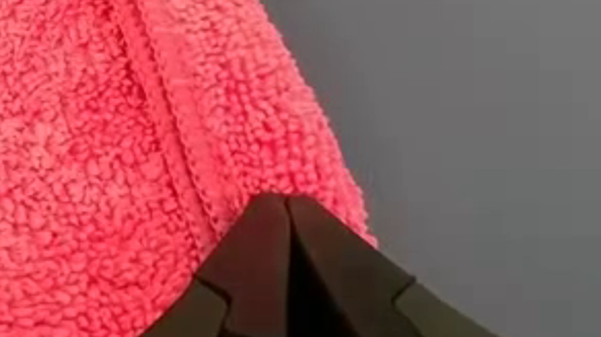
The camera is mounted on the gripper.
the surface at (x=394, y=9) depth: 5.1 inches.
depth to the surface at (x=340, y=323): 2.8 inches.
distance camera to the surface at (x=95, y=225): 4.3 inches.
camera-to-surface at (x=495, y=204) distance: 4.4 inches.
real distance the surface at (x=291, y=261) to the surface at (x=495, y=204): 1.7 inches.
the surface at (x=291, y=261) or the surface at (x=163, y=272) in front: The surface at (x=291, y=261).
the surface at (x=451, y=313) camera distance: 2.8 inches.
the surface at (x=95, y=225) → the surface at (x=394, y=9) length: 2.7 inches.
